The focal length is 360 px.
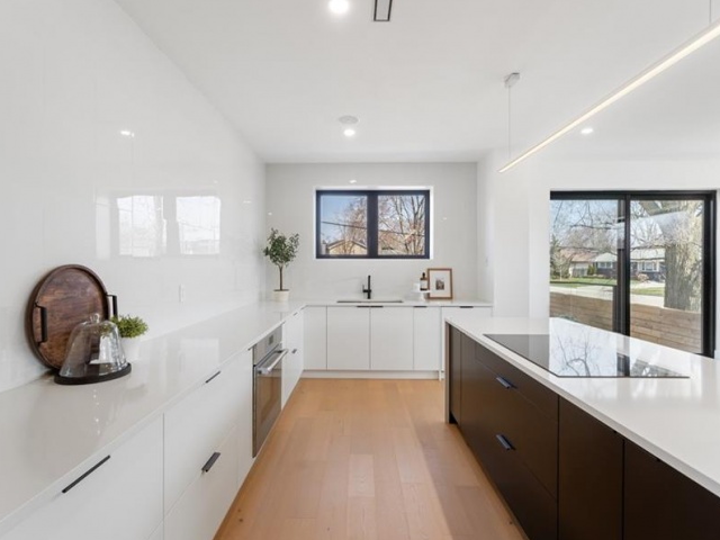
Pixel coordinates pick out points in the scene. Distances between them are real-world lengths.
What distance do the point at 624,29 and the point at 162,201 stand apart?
2.76m

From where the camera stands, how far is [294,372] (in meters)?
3.61

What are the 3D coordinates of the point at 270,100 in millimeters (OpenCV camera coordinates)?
(-699, -1320, 2795)

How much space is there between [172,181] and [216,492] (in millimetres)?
1754

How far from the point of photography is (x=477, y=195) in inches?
184

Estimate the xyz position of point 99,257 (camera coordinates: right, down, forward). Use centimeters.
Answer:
(-118, -6, 162)

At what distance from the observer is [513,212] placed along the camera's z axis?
4163 millimetres

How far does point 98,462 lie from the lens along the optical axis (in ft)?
2.78

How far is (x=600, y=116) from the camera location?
3.27 m

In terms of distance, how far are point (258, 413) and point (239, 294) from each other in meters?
1.55

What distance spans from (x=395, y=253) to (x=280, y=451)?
2.89 meters

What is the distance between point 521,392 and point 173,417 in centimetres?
149

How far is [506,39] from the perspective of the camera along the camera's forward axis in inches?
80.9

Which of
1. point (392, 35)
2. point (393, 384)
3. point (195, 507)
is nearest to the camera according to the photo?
point (195, 507)

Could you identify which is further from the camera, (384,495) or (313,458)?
(313,458)

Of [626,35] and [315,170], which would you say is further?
[315,170]

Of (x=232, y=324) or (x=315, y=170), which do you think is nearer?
(x=232, y=324)

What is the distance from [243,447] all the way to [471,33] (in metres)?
2.62

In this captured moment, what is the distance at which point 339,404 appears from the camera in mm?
3494

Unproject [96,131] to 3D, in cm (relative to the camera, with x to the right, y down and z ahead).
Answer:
(-117, -62, 158)

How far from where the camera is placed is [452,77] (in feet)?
8.11

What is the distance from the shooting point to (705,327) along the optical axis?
15.8 ft

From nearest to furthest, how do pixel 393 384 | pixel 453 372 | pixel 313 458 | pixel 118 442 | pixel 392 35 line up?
pixel 118 442 → pixel 392 35 → pixel 313 458 → pixel 453 372 → pixel 393 384
